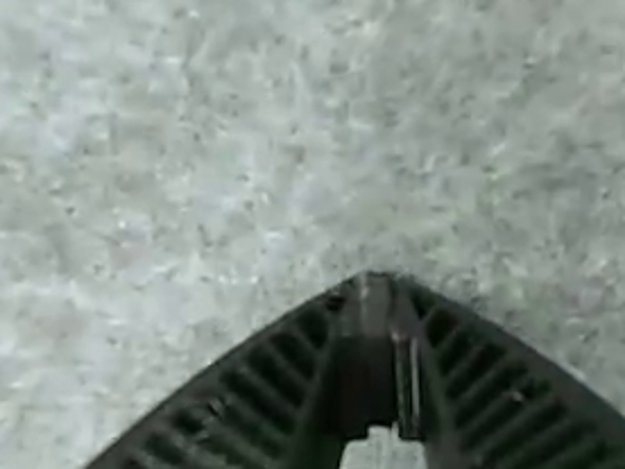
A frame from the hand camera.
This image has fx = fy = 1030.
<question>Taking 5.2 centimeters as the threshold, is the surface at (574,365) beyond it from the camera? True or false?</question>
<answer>true</answer>
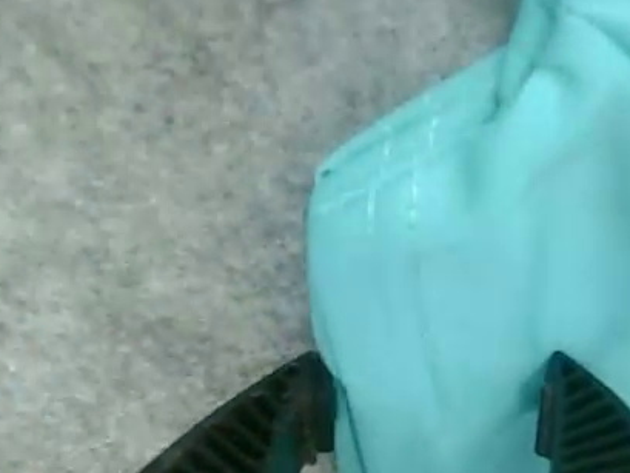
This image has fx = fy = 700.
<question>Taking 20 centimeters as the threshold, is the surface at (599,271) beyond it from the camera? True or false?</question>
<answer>false</answer>
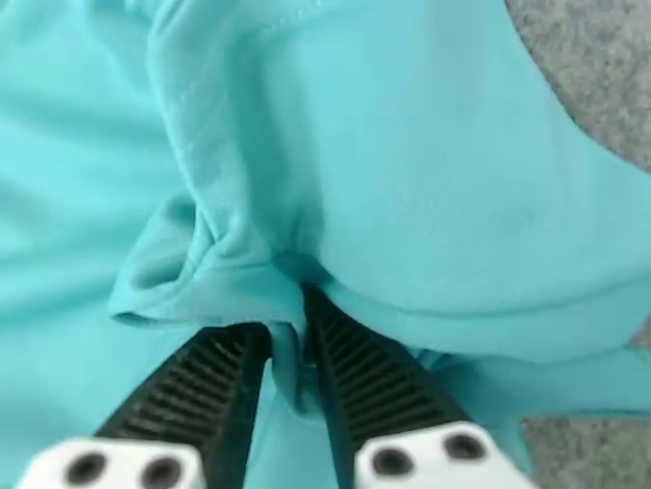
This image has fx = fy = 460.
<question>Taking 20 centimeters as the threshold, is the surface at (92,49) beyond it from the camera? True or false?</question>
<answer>false</answer>
